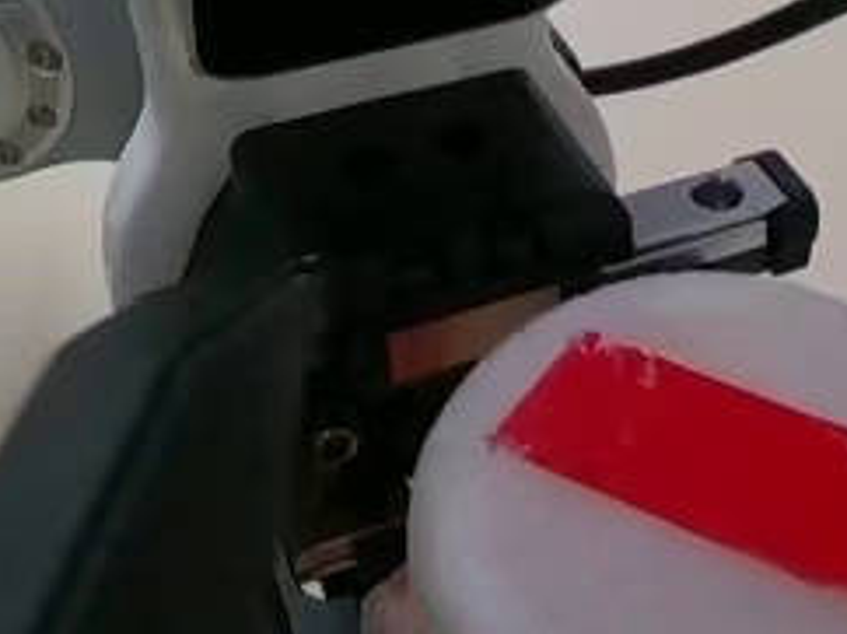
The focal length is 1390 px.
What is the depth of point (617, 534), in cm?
9.4
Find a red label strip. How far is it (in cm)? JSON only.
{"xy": [789, 488], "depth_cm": 9.5}
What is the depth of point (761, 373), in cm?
10.1
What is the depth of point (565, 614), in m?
0.09
